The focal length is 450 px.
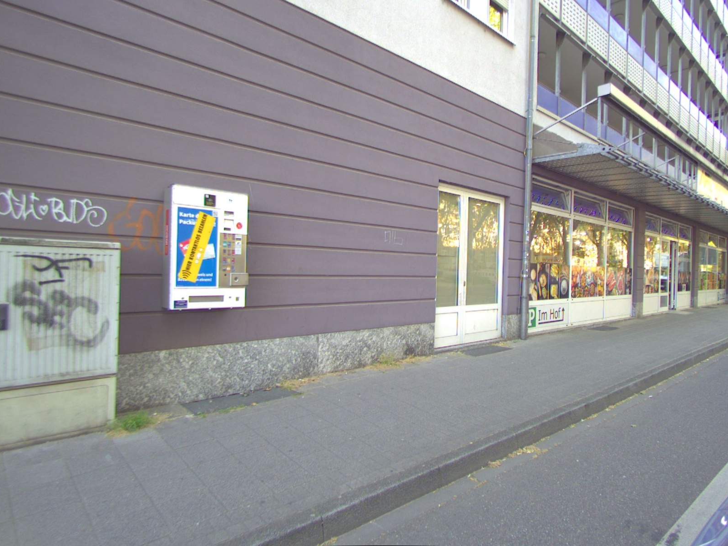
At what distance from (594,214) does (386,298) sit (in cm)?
916

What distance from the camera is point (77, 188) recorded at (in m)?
3.64

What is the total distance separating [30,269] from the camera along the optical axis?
319 centimetres

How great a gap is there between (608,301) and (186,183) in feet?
34.0

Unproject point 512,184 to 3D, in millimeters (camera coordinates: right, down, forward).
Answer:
(2595, -1493, 7764)

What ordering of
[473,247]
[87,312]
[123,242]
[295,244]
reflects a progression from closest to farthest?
1. [87,312]
2. [123,242]
3. [295,244]
4. [473,247]

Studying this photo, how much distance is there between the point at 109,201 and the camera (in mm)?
3780

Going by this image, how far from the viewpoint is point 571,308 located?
969 cm

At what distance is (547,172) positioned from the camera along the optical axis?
339 inches

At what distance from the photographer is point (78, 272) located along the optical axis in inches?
133

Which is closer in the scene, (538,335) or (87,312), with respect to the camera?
(87,312)

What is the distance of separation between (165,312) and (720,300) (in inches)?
901

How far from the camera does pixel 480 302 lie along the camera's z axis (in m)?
7.46

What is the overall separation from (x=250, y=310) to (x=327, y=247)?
1165 mm

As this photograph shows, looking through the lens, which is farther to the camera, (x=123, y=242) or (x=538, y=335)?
(x=538, y=335)

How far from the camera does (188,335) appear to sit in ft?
13.8

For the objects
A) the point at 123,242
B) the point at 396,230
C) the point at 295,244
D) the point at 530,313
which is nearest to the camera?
the point at 123,242

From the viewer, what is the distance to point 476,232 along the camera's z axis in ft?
24.3

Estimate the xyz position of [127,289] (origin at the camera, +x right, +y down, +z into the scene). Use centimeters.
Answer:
(-199, 13, 390)

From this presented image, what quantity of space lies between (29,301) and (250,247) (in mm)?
1858

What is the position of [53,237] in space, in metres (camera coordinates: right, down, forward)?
(-2.25, -0.25, 3.39)

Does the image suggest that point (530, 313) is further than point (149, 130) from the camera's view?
Yes

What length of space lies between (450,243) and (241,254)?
3.66 metres
